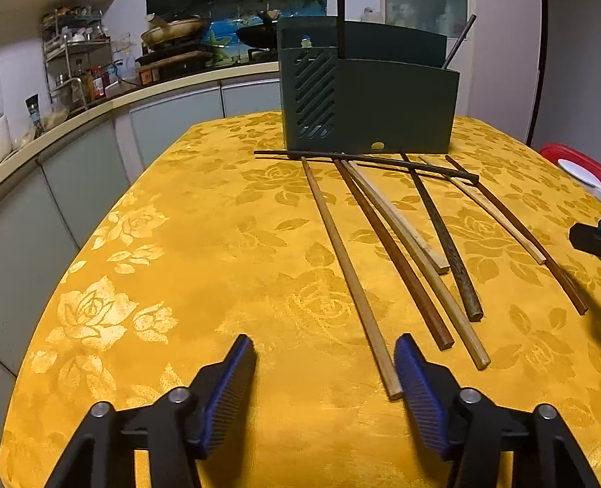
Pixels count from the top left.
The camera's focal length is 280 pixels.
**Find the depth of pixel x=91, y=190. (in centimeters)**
About 73 centimeters.

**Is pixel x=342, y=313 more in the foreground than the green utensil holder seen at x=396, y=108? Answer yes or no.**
Yes.

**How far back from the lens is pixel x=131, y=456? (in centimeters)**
About 6 centimeters.

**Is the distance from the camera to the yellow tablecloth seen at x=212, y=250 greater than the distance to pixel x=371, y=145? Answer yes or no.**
No.

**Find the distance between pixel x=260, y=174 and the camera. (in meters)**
About 0.28 meters.

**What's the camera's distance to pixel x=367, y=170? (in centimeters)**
About 28 centimeters.

